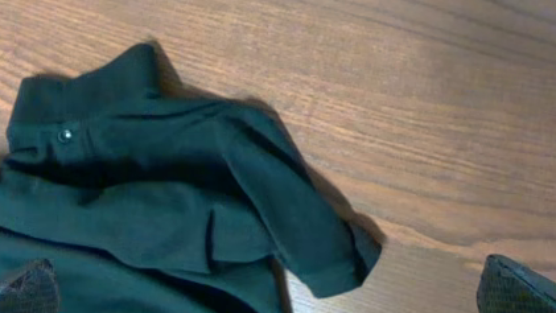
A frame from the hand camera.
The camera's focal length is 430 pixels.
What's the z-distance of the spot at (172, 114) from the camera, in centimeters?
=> 40.1 centimeters.
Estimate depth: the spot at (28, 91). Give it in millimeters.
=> 424 millimeters.
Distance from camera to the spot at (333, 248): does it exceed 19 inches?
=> No.
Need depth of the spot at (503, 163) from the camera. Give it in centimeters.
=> 39.0 centimeters.
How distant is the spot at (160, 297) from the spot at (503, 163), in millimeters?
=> 330 millimeters.
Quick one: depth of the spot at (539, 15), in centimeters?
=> 39.8 centimeters.
